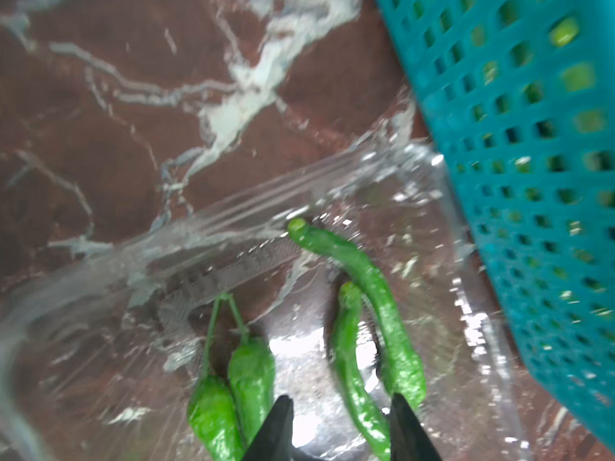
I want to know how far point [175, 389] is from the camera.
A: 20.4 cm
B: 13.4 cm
B
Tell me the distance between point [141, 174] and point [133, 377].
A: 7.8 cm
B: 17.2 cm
A
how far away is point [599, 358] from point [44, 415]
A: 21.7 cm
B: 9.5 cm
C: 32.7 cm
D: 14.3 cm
A
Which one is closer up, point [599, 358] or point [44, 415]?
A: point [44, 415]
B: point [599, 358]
B
